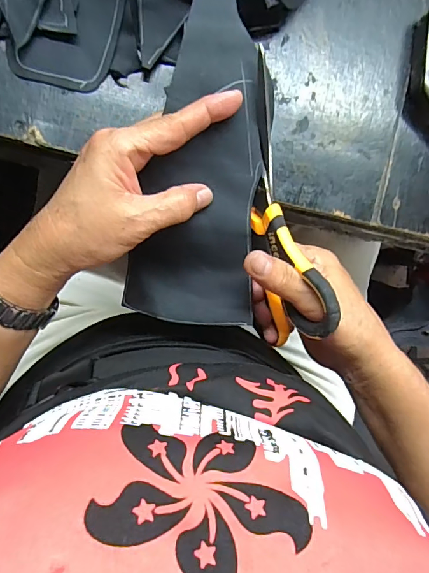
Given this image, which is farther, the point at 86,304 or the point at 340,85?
the point at 86,304

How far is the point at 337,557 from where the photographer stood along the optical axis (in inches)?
6.53

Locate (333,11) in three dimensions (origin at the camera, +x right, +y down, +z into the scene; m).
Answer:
(0.093, -0.215, 0.314)

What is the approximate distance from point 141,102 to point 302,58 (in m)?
0.131

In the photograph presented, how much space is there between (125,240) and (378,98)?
0.785ft

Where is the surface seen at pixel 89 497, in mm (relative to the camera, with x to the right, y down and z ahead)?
(-50, 85, 162)

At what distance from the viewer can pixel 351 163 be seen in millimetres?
325

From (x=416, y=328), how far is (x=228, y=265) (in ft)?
2.118

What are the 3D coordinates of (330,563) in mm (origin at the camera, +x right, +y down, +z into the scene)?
(47, 111, 164)

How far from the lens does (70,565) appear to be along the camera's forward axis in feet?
0.476

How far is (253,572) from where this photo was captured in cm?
15.9

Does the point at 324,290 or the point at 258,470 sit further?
the point at 324,290

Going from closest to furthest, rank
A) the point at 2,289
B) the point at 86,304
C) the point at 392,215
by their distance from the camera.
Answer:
1. the point at 2,289
2. the point at 392,215
3. the point at 86,304

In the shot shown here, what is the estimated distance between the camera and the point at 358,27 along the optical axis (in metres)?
0.318

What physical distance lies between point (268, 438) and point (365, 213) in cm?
20.7

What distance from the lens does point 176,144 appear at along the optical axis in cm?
24.0

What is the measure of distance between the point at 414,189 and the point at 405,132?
0.047m

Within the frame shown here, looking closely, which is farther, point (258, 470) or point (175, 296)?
point (175, 296)

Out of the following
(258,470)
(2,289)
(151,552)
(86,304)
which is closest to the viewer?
(151,552)

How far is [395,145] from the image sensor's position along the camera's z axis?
33.1 centimetres

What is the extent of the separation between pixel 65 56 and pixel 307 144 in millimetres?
189

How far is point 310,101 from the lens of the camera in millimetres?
316

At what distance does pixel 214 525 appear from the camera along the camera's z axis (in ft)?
0.553
